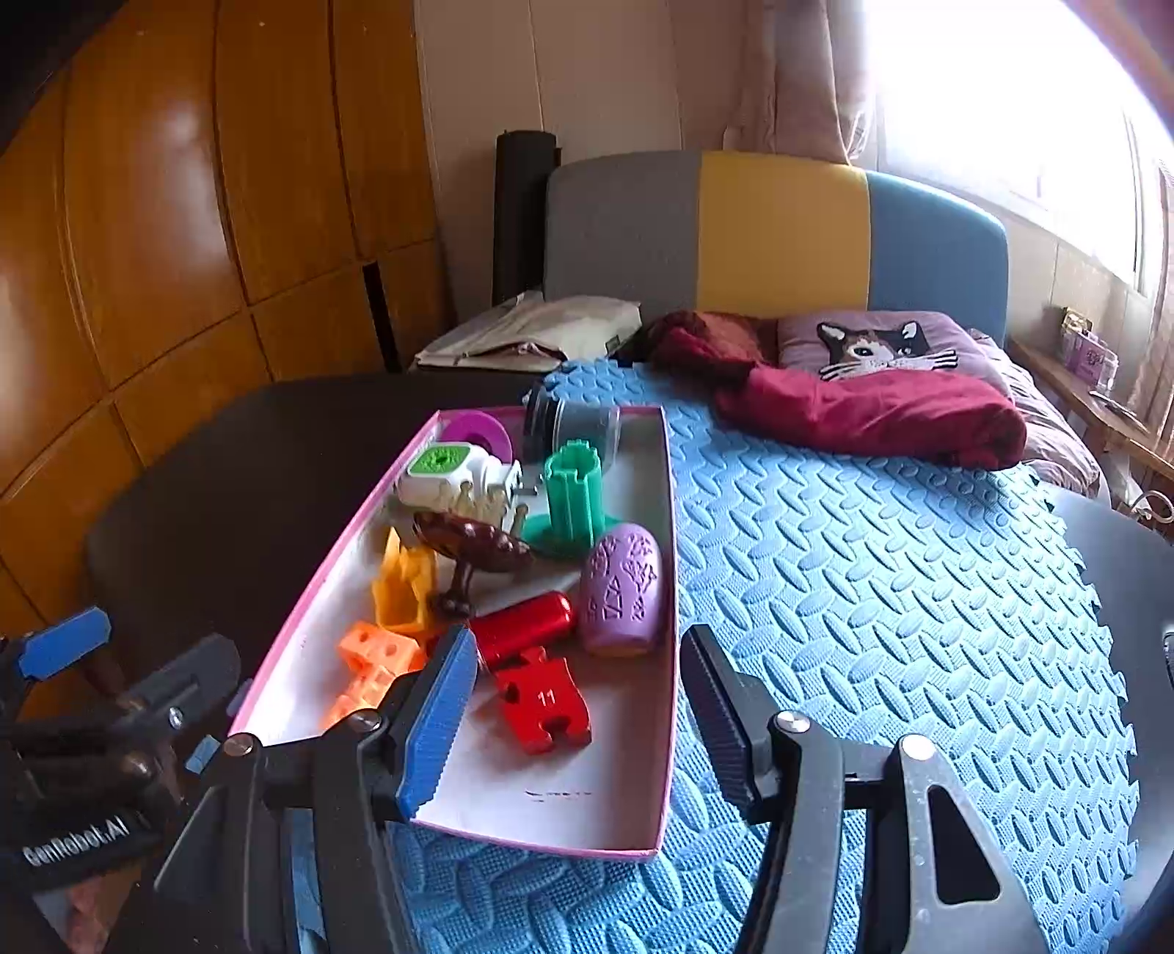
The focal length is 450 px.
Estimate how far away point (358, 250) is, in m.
0.979
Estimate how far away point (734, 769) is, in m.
0.070
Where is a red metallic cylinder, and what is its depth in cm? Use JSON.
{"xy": [540, 621], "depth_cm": 20.0}
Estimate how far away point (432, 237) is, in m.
1.236
